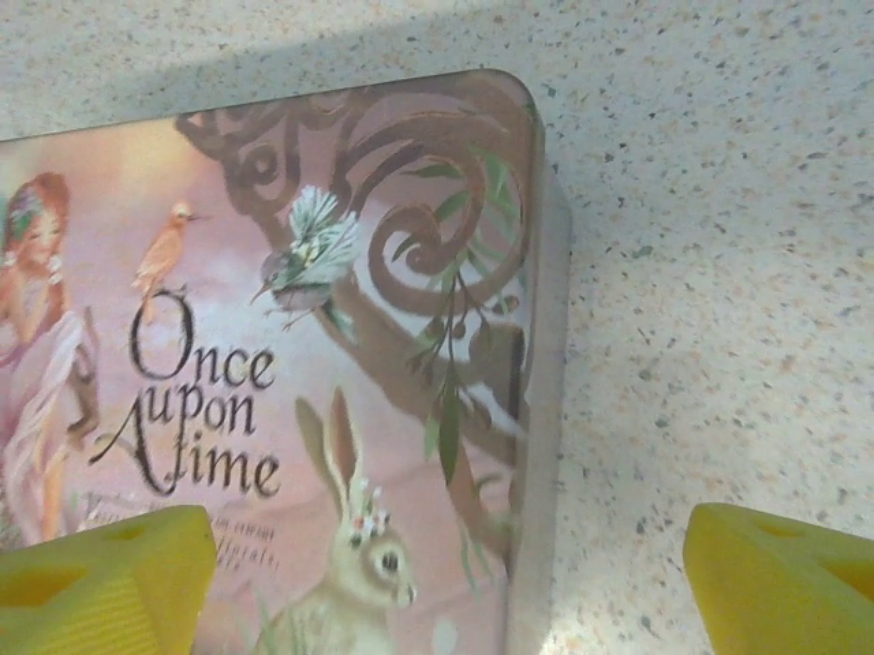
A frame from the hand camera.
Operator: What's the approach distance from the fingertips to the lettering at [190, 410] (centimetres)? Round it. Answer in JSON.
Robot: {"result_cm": 6}
